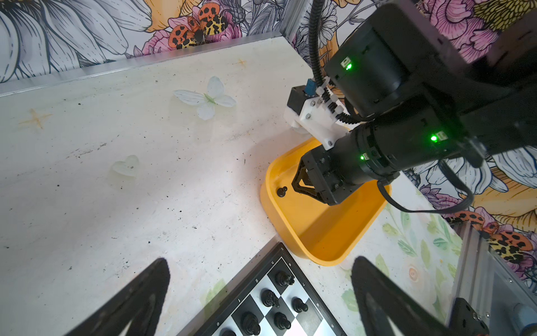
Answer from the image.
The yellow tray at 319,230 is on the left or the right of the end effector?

Right.

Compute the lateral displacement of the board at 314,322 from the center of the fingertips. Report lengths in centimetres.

Right 7.4 cm.

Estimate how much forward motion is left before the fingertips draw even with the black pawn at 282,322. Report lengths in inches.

2.8 in.

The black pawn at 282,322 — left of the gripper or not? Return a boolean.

False

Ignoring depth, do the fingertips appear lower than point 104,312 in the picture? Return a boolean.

False.

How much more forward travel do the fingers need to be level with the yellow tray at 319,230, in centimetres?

18.9 cm.

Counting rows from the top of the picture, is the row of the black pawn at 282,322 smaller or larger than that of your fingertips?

Larger.

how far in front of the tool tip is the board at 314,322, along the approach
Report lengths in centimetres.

7.9 cm.

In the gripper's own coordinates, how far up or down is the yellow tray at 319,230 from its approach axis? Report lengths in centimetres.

Down 16.7 cm.

